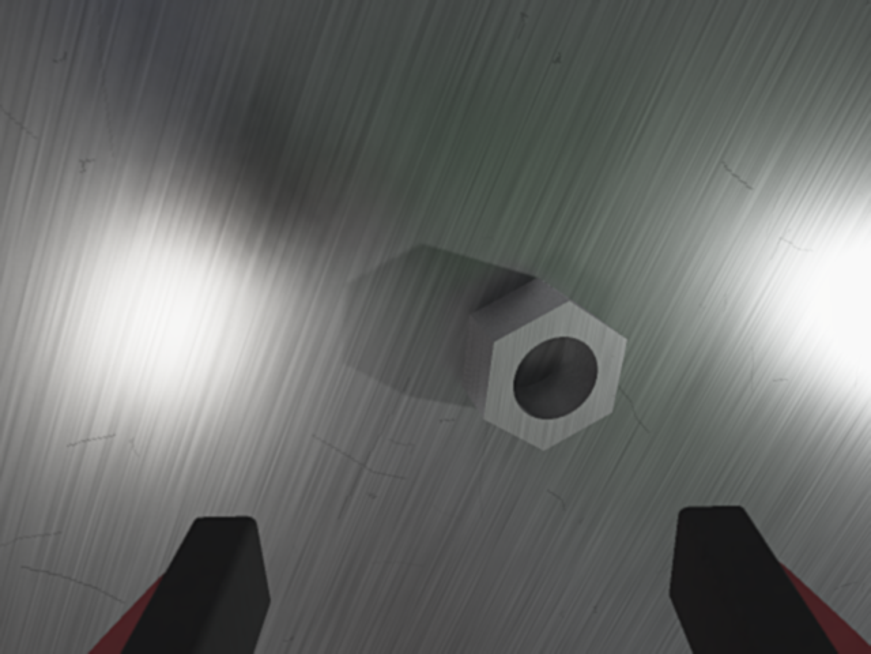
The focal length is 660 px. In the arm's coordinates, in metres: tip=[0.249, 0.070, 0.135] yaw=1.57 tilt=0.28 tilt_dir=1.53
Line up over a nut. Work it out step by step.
Nut: pixel (562, 388)
Going straight down, the gripper lands at: (365, 329)
Offset right in the image ~ 0.055 m
Offset up in the image ~ -0.024 m
Image right, in the arm's axes = (cos(yaw), sin(yaw)) = (cos(1.57), sin(1.57)) = (0.001, 1.000)
Image up, in the arm's axes = (-sin(yaw), cos(yaw)) = (-1.000, 0.001)
Move = offset right * image right + offset up * image up = 0.055 * (0.001, 1.000) + (-0.024) * (-1.000, 0.001) = (0.024, 0.055) m
New position = tip + move = (0.249, 0.070) + (0.024, 0.055) = (0.273, 0.125) m
Length of the move = sqrt(0.024**2 + 0.055**2) = 0.060 m
Already lined up (within 0.02 m)? 0.060 >= 0.02, so no
